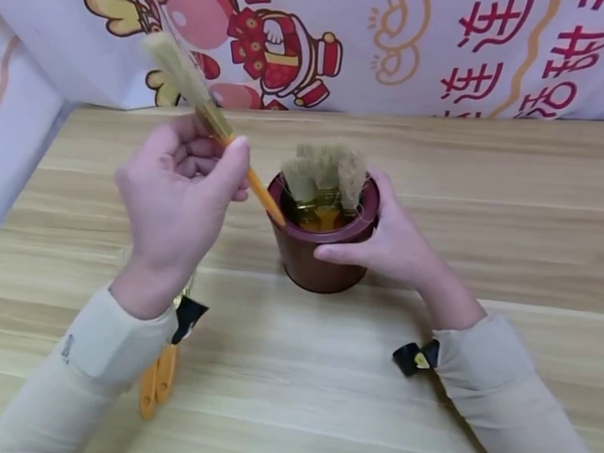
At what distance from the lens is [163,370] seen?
0.416 meters

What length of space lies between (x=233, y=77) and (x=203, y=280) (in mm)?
327

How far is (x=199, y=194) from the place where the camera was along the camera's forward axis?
24.8 cm

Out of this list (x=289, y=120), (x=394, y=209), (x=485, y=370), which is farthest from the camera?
(x=289, y=120)

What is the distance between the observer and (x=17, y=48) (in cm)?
56.5

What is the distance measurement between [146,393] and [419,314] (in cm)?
30.3

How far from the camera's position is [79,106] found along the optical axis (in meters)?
0.666

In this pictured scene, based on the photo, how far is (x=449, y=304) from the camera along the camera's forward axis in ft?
1.107

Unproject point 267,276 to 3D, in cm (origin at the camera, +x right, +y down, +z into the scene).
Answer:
(-4.2, 6.6, 47.7)

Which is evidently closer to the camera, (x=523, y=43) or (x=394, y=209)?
(x=394, y=209)

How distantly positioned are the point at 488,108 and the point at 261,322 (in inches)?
17.20

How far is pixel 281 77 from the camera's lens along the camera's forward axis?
59.3 cm

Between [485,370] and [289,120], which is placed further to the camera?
[289,120]

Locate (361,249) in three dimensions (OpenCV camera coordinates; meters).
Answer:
(0.050, 0.022, 0.344)

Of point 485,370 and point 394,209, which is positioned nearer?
point 485,370

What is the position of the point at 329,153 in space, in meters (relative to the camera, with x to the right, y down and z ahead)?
(0.021, -0.065, 0.327)

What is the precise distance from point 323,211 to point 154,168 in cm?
17.5

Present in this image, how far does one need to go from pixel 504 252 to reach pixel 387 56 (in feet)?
0.965

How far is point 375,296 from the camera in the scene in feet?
1.470

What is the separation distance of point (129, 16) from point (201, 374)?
1.735 ft

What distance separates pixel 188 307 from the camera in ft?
1.116

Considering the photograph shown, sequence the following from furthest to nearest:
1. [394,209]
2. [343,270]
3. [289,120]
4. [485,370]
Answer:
[289,120]
[343,270]
[394,209]
[485,370]

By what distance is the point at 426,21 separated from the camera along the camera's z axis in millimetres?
457
